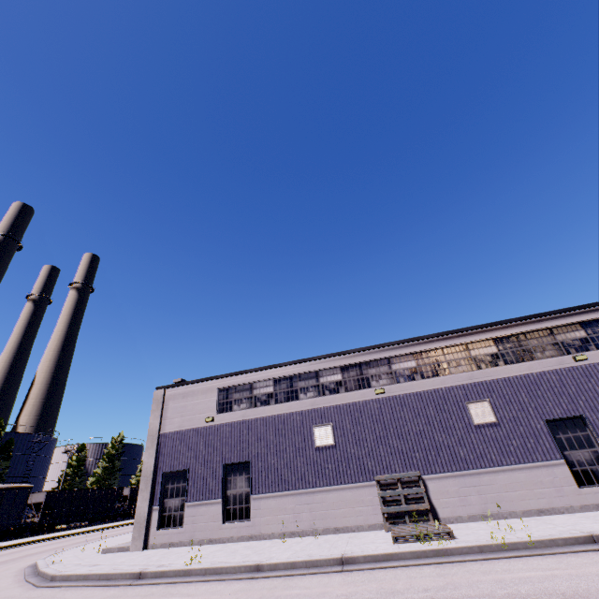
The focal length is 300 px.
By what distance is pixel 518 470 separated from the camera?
12258mm

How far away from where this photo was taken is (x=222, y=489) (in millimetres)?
14844

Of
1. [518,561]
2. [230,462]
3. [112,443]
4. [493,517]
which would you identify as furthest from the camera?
[112,443]

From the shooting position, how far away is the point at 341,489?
1353 cm

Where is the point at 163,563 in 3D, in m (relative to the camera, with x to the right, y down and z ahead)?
(-4.93, 9.57, 10.84)

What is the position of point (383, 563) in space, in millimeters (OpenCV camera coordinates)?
(2377, 7504, 8500)

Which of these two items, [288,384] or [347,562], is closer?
[347,562]

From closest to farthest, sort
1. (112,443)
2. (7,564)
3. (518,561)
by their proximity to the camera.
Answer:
(518,561), (7,564), (112,443)

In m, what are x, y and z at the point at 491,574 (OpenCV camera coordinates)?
(4.47, 6.39, 6.96)

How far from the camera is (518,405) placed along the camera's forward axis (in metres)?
13.3

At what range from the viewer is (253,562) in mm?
9461

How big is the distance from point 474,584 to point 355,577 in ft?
9.68

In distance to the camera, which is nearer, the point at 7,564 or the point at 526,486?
the point at 526,486

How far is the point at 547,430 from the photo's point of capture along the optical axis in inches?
498

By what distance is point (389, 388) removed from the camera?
15078 millimetres

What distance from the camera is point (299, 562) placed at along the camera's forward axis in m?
9.07

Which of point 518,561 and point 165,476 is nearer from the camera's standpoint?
point 518,561

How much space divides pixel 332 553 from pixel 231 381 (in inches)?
396

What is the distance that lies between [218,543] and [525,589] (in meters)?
12.6

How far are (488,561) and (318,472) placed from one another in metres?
7.51

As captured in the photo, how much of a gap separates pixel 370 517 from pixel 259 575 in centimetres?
587

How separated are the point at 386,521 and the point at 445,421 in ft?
16.2

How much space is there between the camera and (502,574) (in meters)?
6.89
